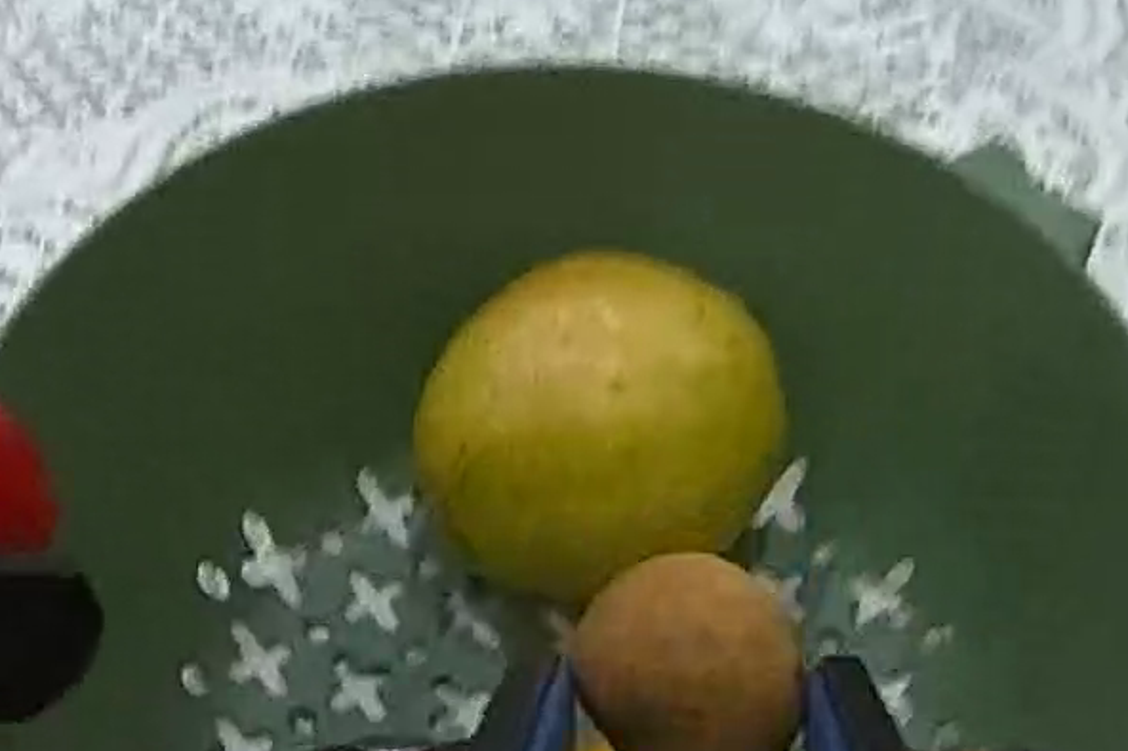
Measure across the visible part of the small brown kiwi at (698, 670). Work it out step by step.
Physical size: about 2.2 cm
Edges: (604, 734), (786, 612)
Size in the image = sqrt((786 - 604)^2 + (734 - 612)^2) = 219 px
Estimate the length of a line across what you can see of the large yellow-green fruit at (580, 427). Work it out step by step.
Physical size: about 6.8 cm
Edges: (424, 488), (772, 353)
Size in the image = sqrt((772 - 424)^2 + (488 - 353)^2) = 373 px
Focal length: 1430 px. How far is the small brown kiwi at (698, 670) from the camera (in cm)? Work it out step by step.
Distance from the camera = focal length * physical size / size in the image = 1430 * 2.2 / 219 = 14.4 cm
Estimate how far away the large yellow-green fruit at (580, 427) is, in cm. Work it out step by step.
Distance from the camera = focal length * physical size / size in the image = 1430 * 6.8 / 373 = 26.1 cm
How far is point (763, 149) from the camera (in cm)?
27.4
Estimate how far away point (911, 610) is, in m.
0.285
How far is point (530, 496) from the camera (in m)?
0.250
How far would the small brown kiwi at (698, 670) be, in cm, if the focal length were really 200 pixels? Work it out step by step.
Distance from the camera = focal length * physical size / size in the image = 200 * 2.2 / 219 = 2.0 cm
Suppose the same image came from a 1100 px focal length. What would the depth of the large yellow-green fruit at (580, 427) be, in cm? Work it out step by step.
Distance from the camera = focal length * physical size / size in the image = 1100 * 6.8 / 373 = 20.1 cm
